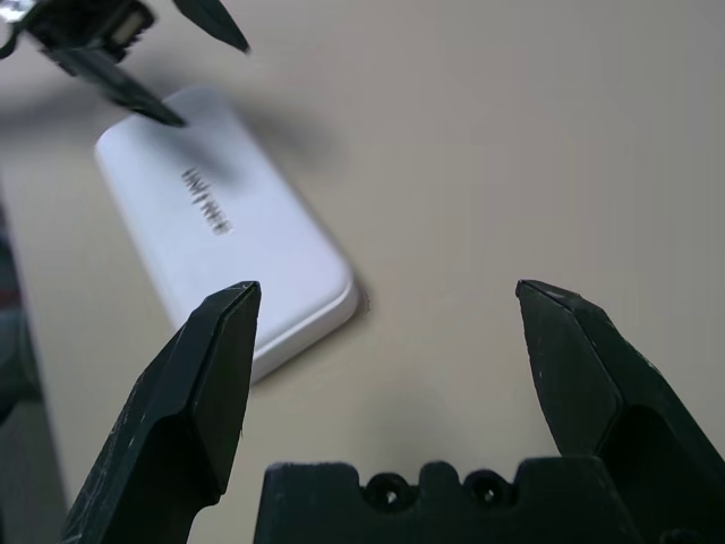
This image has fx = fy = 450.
Q: I want to know how far the case at column 227, row 215 is from point column 154, row 391. Answer in centimetres.
A: 19.7
Q: how far apart point column 59, row 493 and point column 92, row 104
Answer in centimetres.
A: 27.7
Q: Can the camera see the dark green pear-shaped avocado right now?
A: No
